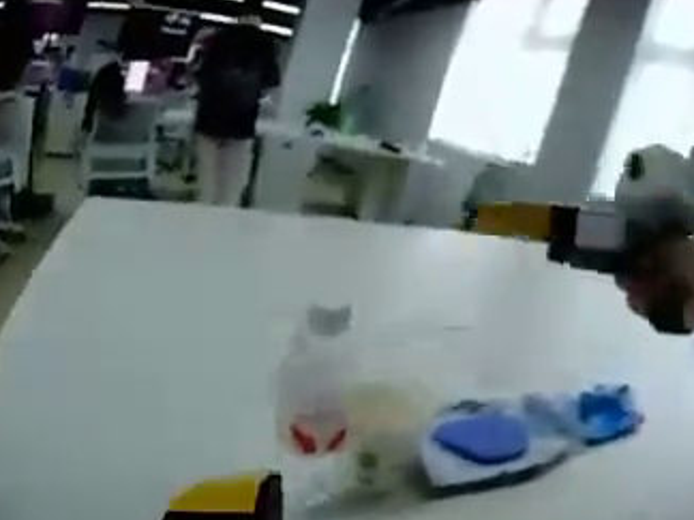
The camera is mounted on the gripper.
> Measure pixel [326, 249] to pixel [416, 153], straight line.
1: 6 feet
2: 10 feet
2
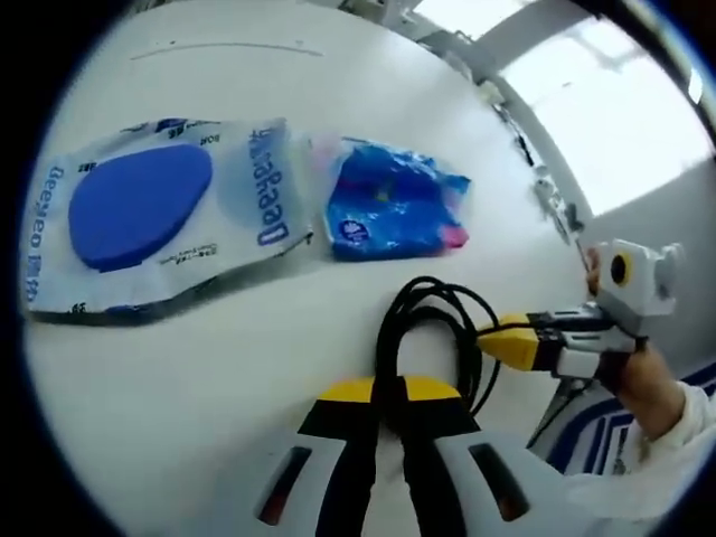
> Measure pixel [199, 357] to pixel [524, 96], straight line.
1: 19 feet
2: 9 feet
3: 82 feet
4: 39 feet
2
